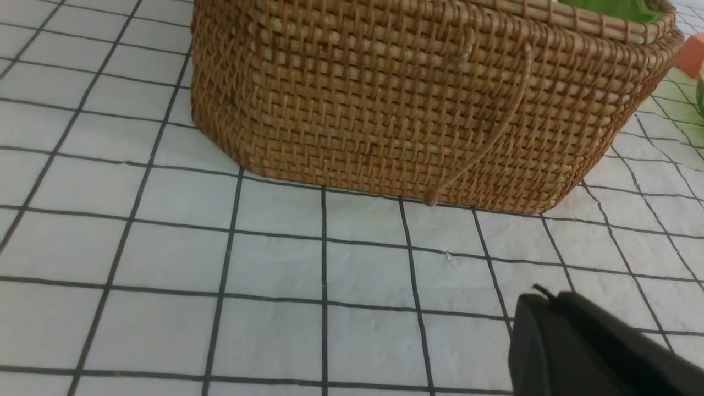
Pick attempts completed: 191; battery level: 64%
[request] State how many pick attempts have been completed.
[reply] 191 pick attempts.
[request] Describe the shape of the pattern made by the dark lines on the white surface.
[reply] The dark lines form a grid of four-sided boxes.
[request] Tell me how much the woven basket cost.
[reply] I can't tell its price from the photo.
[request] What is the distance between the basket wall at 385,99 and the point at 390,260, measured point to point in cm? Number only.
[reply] 8.4
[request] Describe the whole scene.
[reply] A brown woven basket with something green inside sits on a white surface marked with a grid of dark lines. Part of a dark gripper shows at the lower right. An orange object and some green are partly visible at the upper right edge.
